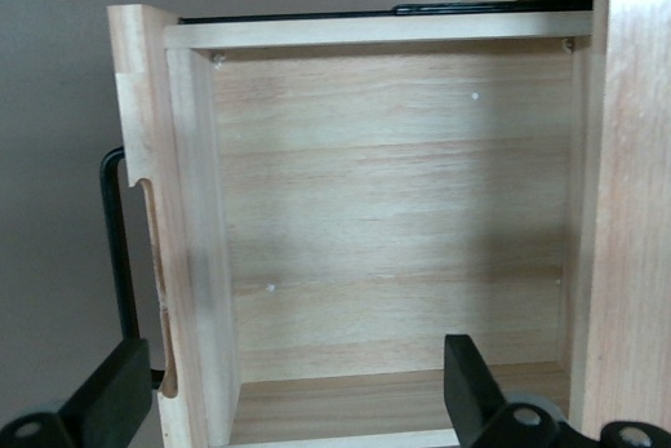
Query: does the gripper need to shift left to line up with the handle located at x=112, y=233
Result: Yes.
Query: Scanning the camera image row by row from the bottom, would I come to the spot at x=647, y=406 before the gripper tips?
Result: Yes.
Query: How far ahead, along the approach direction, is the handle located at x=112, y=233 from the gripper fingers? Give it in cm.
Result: 15.1 cm.
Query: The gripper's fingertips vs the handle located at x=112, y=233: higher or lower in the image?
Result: Lower.
